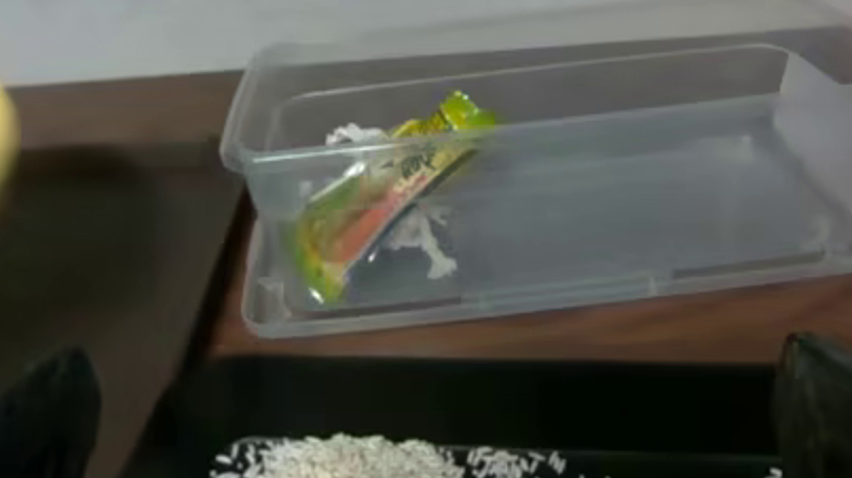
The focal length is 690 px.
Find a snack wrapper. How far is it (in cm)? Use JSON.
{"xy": [354, 210], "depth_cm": 33.4}
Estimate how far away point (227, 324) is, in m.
0.341
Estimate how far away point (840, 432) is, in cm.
7.7
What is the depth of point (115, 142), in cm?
51.9
